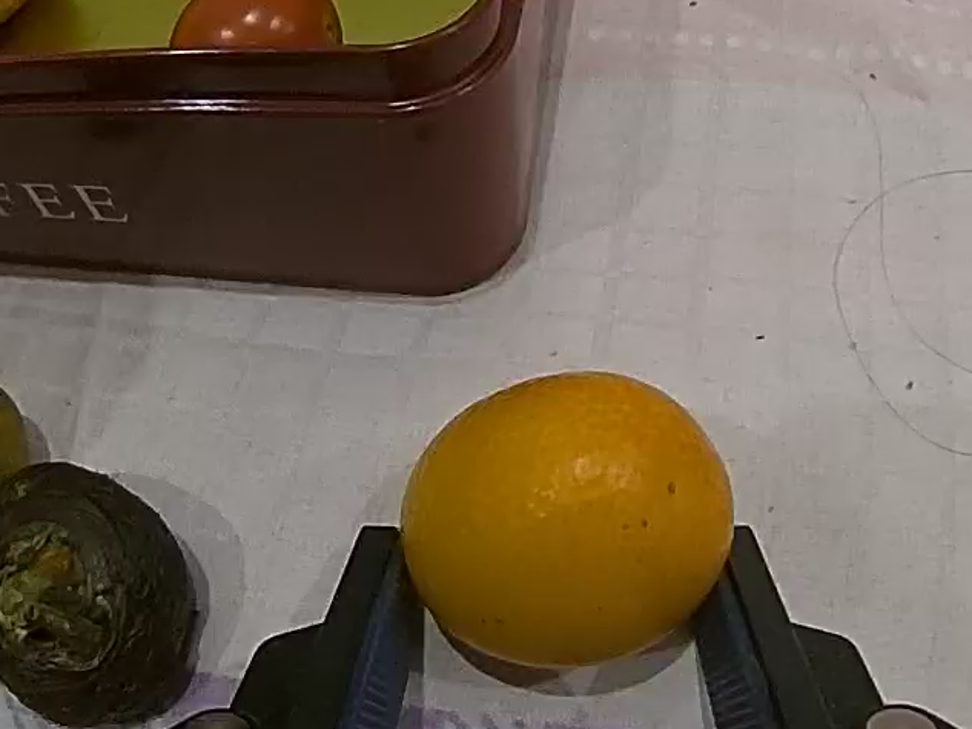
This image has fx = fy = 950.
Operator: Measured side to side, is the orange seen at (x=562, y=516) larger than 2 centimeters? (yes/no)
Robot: Yes
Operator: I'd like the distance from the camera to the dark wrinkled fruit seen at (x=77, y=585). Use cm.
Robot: 10.6 centimeters
